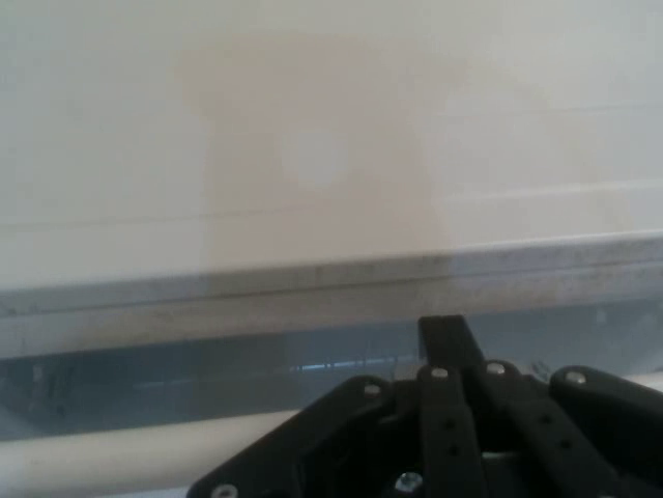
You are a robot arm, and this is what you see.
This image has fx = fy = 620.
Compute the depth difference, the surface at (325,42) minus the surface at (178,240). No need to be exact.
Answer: Approximately 5 cm.
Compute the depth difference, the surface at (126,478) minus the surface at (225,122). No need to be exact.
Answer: Approximately -4 cm.
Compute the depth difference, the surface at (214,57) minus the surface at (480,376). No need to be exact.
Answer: Approximately 9 cm.
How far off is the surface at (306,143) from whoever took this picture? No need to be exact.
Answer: Approximately 21 cm.
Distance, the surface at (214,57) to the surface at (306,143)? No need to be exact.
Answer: Approximately 5 cm.
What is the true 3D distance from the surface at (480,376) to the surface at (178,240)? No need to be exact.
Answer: Approximately 10 cm.
